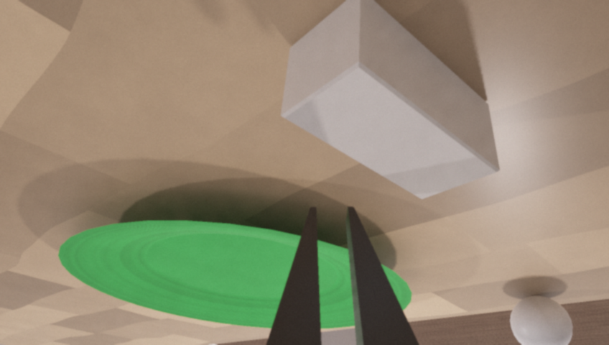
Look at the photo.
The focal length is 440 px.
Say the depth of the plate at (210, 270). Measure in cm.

32.4

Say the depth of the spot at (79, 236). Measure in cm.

23.9

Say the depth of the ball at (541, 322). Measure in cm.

30.1

